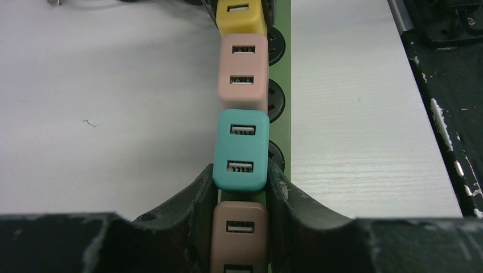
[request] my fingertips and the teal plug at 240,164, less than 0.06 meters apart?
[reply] yes
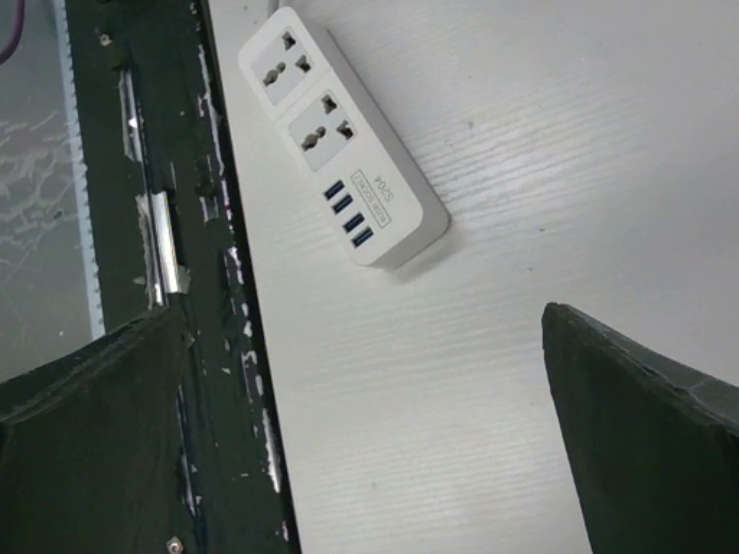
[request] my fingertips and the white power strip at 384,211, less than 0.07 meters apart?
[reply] no
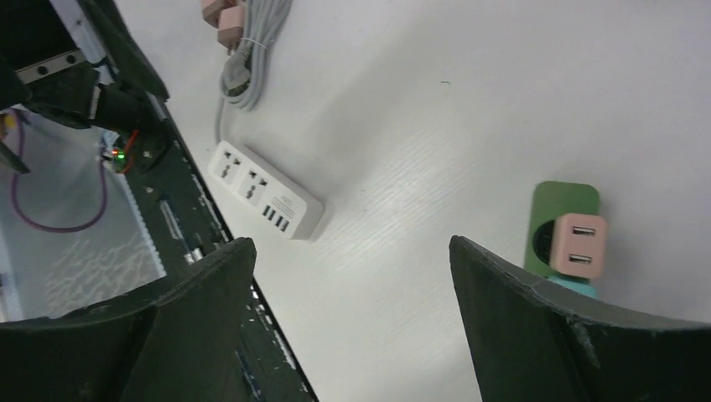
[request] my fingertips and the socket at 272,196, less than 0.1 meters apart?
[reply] no
